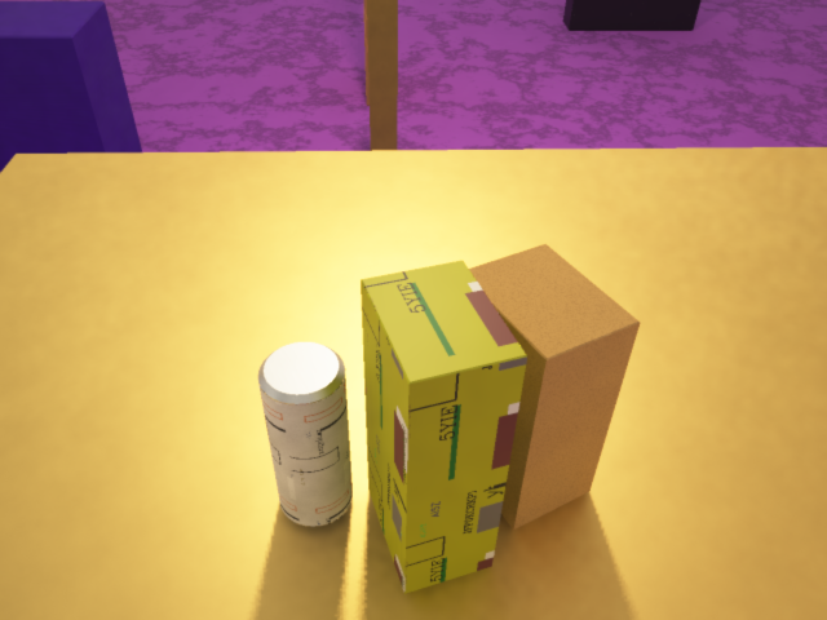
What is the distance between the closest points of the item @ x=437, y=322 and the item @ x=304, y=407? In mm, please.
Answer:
~11 millimeters
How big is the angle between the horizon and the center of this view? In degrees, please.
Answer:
~40 degrees
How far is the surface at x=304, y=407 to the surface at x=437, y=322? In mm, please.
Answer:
~103 millimeters
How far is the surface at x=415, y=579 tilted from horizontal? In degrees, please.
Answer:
~90 degrees
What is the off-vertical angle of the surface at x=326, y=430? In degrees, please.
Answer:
~0 degrees
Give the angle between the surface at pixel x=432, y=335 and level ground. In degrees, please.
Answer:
~0 degrees
